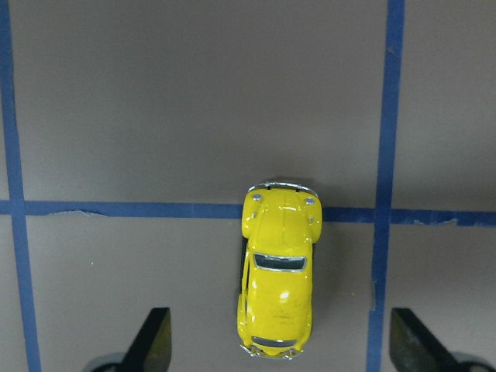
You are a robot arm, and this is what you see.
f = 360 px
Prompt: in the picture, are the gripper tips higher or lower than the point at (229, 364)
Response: The gripper tips are higher in the picture.

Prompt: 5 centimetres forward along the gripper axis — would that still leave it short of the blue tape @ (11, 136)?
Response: Yes.

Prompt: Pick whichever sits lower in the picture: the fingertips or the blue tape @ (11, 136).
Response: The fingertips are lower in the picture.

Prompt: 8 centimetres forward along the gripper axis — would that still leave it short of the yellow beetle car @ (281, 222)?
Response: No.

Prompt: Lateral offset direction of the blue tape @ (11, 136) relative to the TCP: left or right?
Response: From what I can see, left.

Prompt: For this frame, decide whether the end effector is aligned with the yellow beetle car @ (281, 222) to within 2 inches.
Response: Yes.

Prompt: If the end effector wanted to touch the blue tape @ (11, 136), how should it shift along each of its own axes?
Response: It's 16.2 centimetres left, 8.3 centimetres up and 7.2 centimetres forward.

